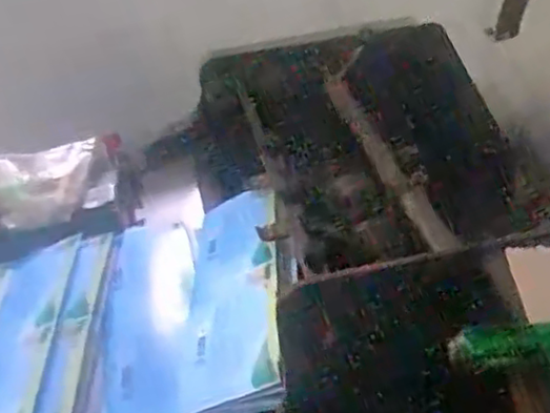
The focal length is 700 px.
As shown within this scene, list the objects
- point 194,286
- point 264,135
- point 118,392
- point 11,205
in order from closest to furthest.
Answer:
1. point 118,392
2. point 194,286
3. point 11,205
4. point 264,135

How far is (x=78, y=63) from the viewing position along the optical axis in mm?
1041

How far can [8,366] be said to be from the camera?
686 millimetres

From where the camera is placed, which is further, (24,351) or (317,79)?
(317,79)

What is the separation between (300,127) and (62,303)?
1.421 feet

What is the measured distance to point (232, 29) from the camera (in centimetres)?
98.1

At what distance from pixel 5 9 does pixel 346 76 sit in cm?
47.9

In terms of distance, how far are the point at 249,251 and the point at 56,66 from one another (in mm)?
494

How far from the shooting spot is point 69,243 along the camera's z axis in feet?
2.728

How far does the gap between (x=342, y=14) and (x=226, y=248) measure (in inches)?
17.72

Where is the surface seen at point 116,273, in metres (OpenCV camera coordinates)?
(-0.180, 0.076, 0.797)

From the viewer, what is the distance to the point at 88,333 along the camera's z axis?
2.298 ft

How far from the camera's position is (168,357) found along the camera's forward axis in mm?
683

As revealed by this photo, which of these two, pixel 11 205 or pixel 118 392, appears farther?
pixel 11 205

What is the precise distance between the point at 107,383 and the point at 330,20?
26.35 inches

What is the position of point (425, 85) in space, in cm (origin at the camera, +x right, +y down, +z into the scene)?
(19.2, -15.4, 88.7)

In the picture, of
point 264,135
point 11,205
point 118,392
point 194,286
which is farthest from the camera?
point 264,135

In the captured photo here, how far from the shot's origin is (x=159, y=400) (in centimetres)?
63.3

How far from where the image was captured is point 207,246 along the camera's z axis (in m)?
0.844

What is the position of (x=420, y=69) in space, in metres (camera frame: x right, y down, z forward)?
(0.183, -0.173, 0.878)

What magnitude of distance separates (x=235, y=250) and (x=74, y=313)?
18.4 cm

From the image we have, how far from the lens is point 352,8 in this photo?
105.1cm

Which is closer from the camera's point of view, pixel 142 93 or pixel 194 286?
pixel 194 286
